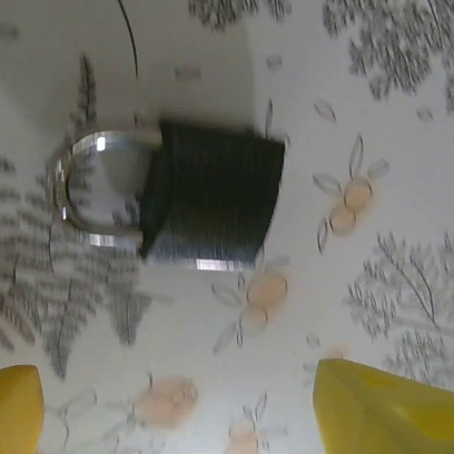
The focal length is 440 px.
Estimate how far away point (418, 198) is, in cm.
13.0
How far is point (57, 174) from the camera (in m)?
0.094
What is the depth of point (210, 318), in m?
0.121
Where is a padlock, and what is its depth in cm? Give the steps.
Pixel: (213, 185)
Edges: (53, 171), (273, 207)
Size in the image = sqrt((273 - 53)^2 + (207 - 171)^2) = 223 px
Physical size ≈ 5.0 cm
Depth = focal length * physical size / size in the image = 440 * 5.0 / 223 = 9.9 cm
